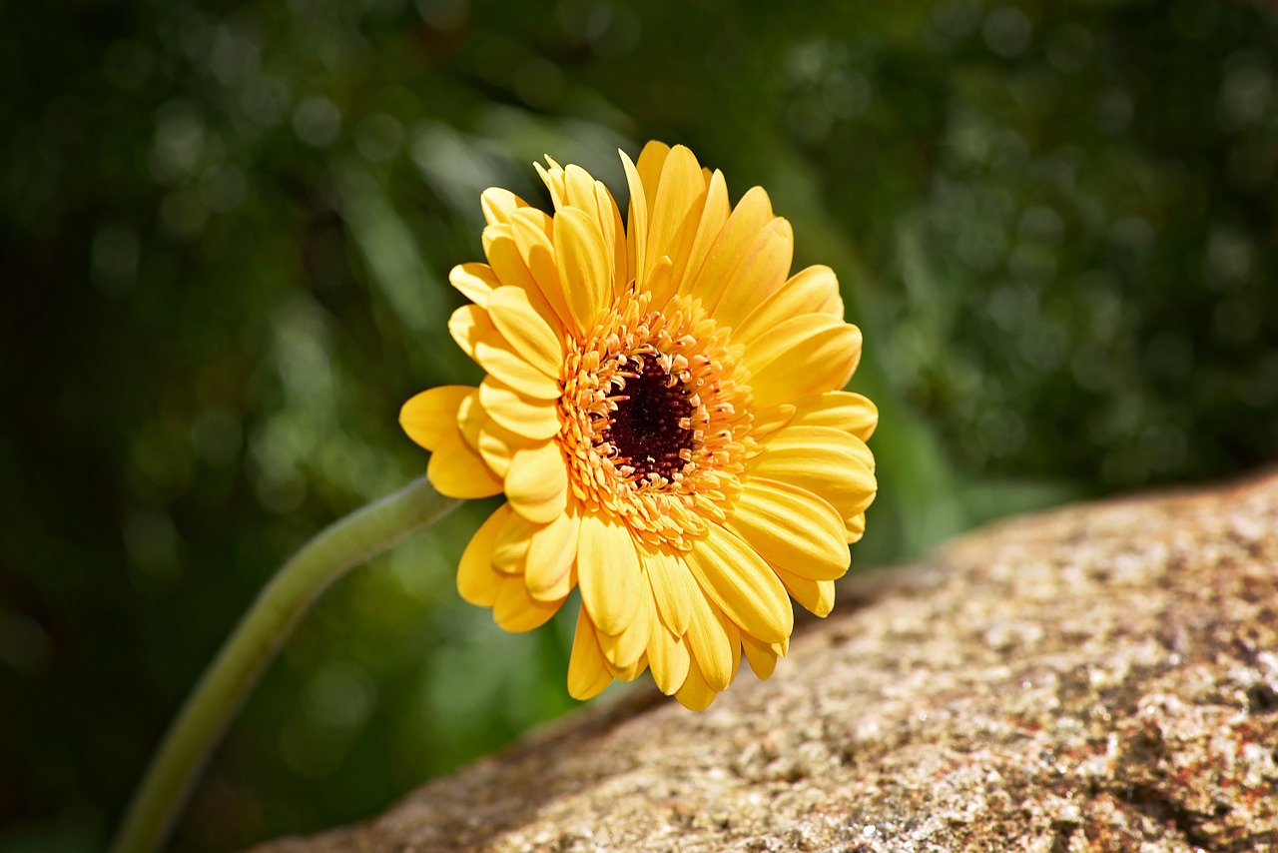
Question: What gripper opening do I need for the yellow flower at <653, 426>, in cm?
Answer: Something like 8.7cm.

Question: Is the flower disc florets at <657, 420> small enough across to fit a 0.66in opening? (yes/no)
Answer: no

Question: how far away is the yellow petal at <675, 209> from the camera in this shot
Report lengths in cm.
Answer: About 27.0cm from the camera.

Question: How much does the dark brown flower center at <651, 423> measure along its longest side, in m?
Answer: 0.020m, roughly.

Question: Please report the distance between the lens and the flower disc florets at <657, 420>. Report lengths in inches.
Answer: The depth is 10.8in.

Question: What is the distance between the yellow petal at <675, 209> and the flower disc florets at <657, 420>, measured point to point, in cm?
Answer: Roughly 3.4cm.

